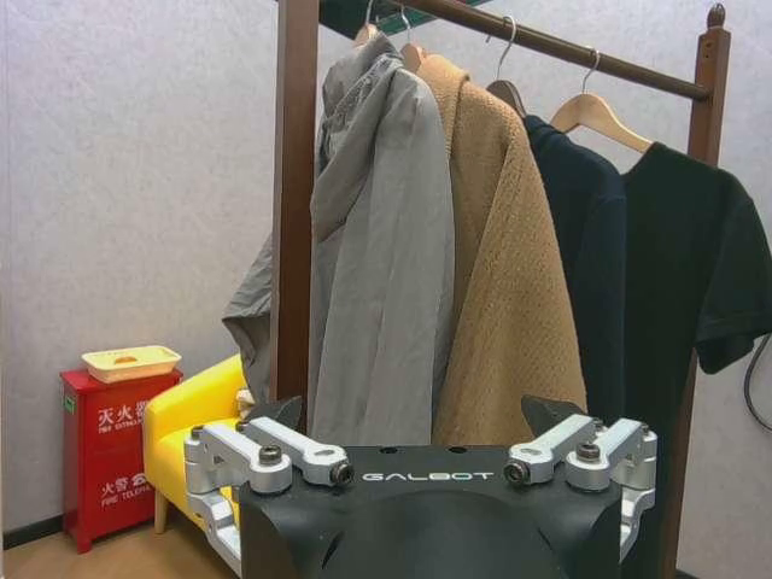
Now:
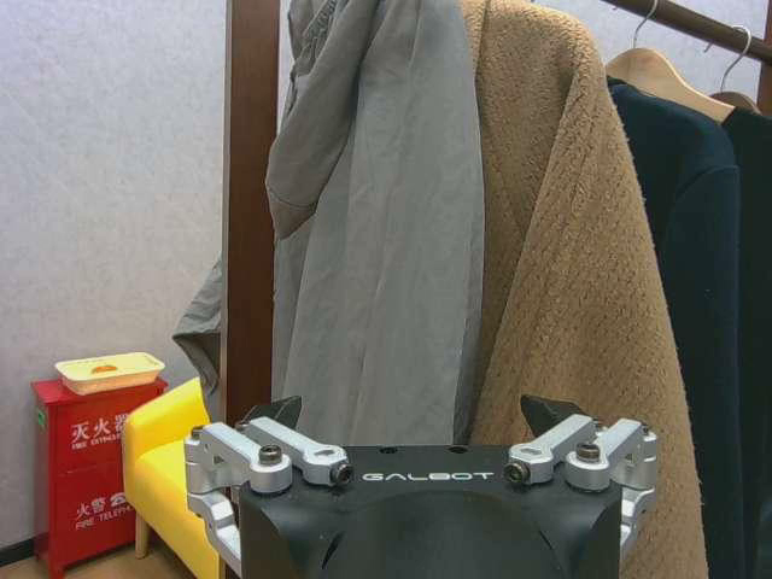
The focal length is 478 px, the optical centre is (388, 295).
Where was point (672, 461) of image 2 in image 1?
[565, 377]
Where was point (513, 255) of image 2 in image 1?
[473, 255]
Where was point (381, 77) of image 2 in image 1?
[391, 142]
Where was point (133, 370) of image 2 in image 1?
[152, 361]
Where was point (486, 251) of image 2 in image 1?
[457, 252]
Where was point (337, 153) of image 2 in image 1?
[360, 187]
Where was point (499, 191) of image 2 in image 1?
[466, 214]
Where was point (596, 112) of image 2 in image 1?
[522, 168]
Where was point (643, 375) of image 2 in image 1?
[548, 326]
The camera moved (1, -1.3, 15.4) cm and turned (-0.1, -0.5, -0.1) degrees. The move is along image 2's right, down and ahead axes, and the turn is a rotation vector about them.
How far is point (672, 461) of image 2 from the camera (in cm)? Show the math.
Same point in image 1: (565, 377)
Lens distortion: small
Without the rotation = (565, 377) rotated by (0.1, 0.5, 0.1) degrees = (570, 377)
Parallax in x = 570 - 672 = -102 px
Pixels from centre = 570 - 388 = 182 px
Depth = (focal length * move right - pixels from centre * move ahead) / parallax = (478 * 1 - 182 * 15.4) / (-102) = (478 - 2802.8) / (-102) = -2324.8 / (-102) = 22.8 cm
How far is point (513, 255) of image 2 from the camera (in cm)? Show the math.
Same point in image 1: (473, 255)
Lens distortion: small
Without the rotation = (473, 255) rotated by (0.1, 0.5, 0.1) degrees = (477, 254)
Parallax in x = 477 - 513 = -36 px
Pixels from centre = 477 - 388 = 89 px
Depth = (focal length * move right - pixels from centre * move ahead) / parallax = (478 * 1 - 89 * 15.4) / (-36) = (478 - 1370.6) / (-36) = -892.6 / (-36) = 24.8 cm
